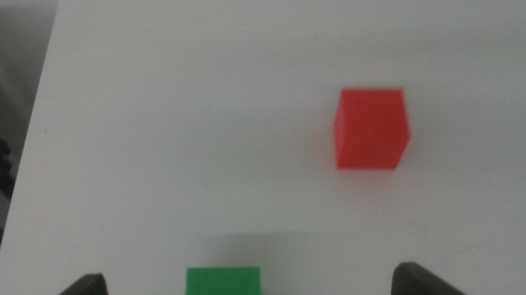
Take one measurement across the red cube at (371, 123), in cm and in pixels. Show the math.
Actual size ≈ 7.0 cm
Opposite edges: (371, 88), (371, 169)
Size in pixels = 169 − 88 = 81 px
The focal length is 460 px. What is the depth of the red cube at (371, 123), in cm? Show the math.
Depth = focal length × actual size / size in pixels = 460 × 7.0 / 81 = 39.8 cm
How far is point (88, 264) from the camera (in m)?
0.38
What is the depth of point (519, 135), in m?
0.41
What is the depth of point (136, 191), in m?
0.41
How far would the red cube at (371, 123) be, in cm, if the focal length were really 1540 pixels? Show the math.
Depth = focal length × actual size / size in pixels = 1540 × 7.0 / 81 = 133.1 cm
